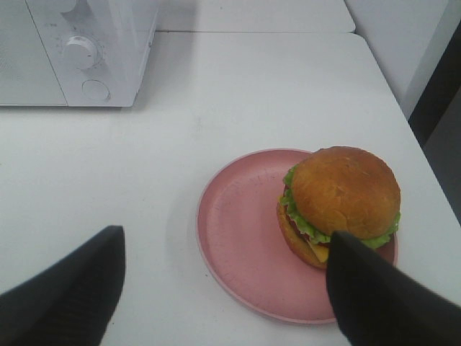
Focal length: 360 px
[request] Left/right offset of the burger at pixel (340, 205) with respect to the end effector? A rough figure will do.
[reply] right 9 cm
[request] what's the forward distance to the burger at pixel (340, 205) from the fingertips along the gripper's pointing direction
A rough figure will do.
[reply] 16 cm
